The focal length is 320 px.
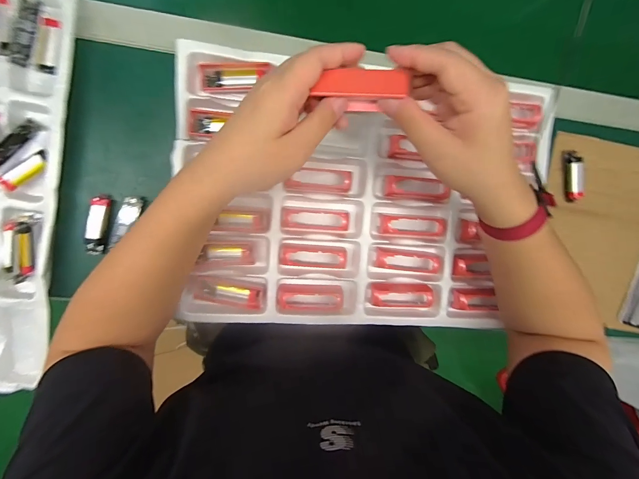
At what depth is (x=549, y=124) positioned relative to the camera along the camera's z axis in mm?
396

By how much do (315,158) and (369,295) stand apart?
186mm

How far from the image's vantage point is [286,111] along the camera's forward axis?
0.776 ft

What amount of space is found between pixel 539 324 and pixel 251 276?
1.098 feet

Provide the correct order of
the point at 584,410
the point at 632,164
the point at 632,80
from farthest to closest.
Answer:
the point at 632,80
the point at 632,164
the point at 584,410

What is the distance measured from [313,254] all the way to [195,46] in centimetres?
26.6

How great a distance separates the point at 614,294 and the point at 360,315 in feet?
1.275

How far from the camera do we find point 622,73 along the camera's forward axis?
0.598 metres

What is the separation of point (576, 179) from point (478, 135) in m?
0.284

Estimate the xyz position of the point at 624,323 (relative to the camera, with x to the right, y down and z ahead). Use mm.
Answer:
(444, 123, 461)

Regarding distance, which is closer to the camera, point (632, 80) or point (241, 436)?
point (241, 436)

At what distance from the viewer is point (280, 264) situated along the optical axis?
387mm

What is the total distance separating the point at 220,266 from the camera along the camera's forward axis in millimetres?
376

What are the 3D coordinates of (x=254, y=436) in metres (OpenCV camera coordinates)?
(-0.063, 0.193, 0.310)

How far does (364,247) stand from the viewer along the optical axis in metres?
0.389

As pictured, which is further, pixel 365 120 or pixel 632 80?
pixel 632 80

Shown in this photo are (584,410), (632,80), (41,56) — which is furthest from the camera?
(632,80)

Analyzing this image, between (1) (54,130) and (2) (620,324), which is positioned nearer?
(1) (54,130)

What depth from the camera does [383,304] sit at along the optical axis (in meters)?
0.393

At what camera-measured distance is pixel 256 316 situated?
0.390 m

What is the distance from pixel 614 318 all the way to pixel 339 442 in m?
0.463

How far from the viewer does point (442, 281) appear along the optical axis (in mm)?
410

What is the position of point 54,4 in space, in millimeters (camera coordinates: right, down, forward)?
(-270, -240, 323)
